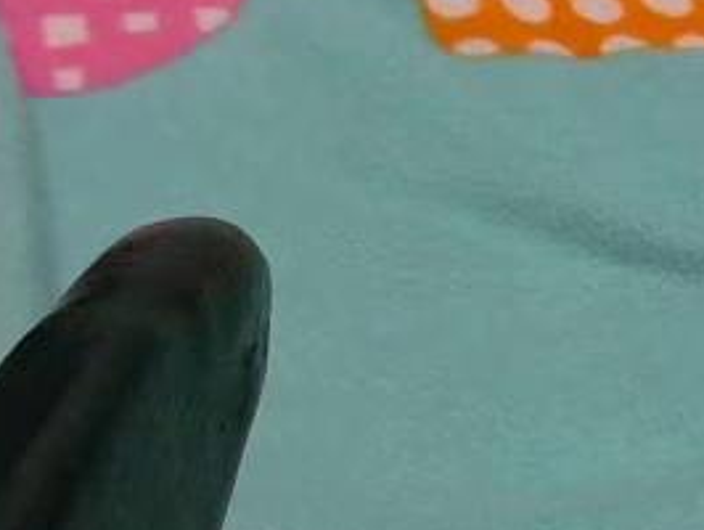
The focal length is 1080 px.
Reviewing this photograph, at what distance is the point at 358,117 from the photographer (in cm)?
33.3

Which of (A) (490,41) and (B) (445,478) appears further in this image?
(A) (490,41)

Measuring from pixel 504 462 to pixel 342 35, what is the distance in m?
0.157

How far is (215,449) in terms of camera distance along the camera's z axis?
93 mm

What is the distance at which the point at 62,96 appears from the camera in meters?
0.328

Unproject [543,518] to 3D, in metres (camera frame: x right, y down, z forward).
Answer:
(0.047, 0.061, 0.259)

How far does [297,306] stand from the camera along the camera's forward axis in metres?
0.291

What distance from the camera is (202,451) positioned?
0.089 m

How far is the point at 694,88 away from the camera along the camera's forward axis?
1.170 ft

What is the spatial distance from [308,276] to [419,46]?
3.95 inches

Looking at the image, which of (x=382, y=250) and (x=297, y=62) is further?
(x=297, y=62)

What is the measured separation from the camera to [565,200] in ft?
1.050

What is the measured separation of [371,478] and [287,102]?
12.6cm

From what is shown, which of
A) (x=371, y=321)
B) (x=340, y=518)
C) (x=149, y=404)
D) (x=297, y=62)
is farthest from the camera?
(x=297, y=62)

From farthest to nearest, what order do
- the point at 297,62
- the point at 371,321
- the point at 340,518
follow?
the point at 297,62
the point at 371,321
the point at 340,518

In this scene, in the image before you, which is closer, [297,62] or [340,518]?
[340,518]

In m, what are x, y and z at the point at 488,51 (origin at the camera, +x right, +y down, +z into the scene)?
(0.046, -0.072, 0.357)

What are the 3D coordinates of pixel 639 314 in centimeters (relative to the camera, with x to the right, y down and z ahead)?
(8.1, 1.4, 29.6)

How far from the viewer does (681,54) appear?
36.7 cm

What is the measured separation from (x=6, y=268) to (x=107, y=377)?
0.213m

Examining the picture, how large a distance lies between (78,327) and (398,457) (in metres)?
0.193

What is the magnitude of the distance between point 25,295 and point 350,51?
0.432ft

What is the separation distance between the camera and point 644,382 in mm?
283
